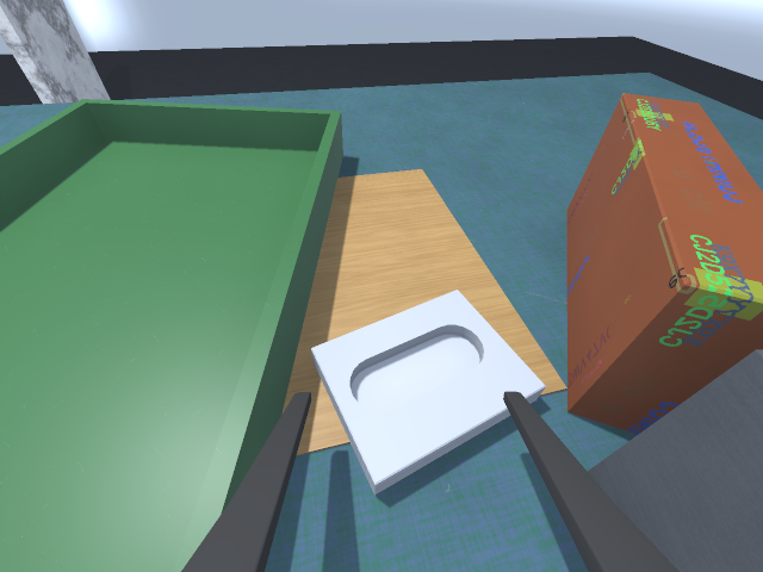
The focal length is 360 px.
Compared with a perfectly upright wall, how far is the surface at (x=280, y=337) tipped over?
1°
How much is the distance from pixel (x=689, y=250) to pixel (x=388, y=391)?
11.9 centimeters
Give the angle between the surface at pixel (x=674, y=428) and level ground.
90°
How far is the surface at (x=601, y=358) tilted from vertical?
0°
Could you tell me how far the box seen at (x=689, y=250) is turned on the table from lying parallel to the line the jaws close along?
70°
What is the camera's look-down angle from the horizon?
46°
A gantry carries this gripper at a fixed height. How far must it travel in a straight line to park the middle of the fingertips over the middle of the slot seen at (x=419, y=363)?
2.6 centimeters
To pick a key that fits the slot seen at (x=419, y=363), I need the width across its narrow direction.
2.6 centimeters
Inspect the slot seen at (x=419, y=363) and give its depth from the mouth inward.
0.8 centimeters
